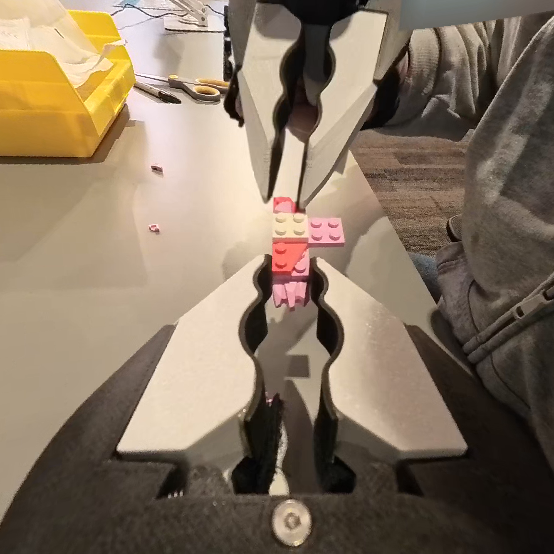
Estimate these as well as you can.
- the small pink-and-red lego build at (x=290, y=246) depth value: 0.147 meters
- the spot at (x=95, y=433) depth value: 0.067 meters
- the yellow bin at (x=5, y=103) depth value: 0.350 meters
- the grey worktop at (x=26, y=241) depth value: 0.291 meters
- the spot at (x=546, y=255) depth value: 0.164 meters
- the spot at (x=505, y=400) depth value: 0.190 meters
